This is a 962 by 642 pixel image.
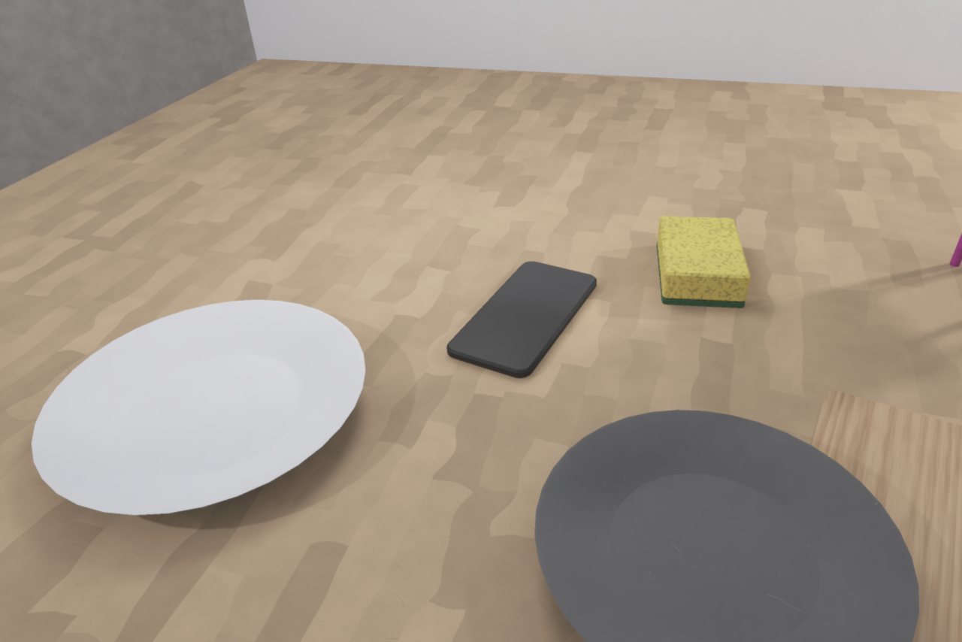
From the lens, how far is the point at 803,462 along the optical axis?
1.428 feet

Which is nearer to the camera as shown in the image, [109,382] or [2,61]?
[109,382]

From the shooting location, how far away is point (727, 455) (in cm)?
45.0

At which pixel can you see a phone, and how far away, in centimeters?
(522,319), 58.8 centimeters

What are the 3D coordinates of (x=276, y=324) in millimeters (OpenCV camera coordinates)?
(-170, 3, 585)

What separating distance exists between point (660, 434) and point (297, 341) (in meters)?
0.295

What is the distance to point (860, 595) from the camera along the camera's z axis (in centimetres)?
36.6

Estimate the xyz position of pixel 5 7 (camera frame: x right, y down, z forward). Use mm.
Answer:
(-1602, -1055, 2365)

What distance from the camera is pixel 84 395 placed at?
519mm

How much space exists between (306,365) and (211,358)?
0.083 meters

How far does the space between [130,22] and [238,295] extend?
2.471m

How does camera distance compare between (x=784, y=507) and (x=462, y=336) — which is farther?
(x=462, y=336)

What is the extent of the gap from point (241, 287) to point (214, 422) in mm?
193

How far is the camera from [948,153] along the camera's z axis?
839mm

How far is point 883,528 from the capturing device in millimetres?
391

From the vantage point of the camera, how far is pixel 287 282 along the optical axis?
66.9 centimetres

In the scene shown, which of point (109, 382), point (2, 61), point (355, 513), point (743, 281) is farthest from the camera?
point (2, 61)

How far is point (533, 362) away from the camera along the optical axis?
21.31 inches
